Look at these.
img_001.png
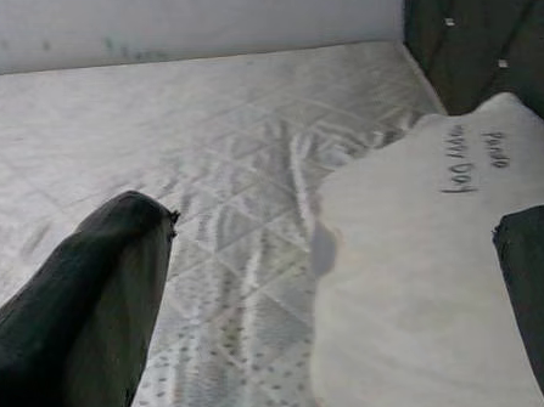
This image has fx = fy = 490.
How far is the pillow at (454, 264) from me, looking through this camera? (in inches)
15.6 inches.
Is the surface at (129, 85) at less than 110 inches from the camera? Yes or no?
Yes.
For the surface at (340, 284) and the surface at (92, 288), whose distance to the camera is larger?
The surface at (340, 284).
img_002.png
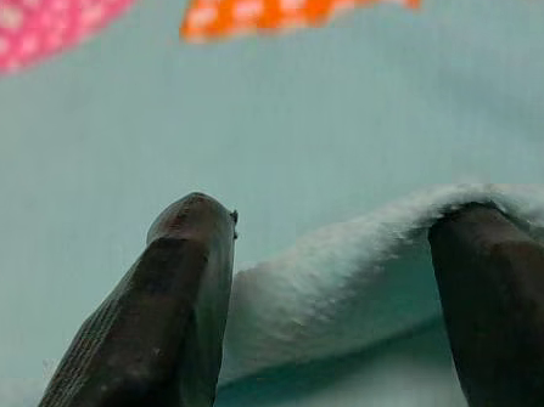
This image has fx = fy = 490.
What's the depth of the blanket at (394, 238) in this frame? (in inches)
3.6 inches.
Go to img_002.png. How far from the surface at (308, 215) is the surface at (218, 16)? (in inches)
6.2 inches.
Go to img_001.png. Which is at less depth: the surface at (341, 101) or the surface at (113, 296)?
The surface at (113, 296).
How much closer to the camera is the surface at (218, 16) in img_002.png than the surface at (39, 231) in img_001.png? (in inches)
20.9 inches.
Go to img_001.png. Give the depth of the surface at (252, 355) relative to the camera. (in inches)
21.9 inches.
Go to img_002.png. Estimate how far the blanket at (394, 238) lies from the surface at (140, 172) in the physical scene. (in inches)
5.1 inches.
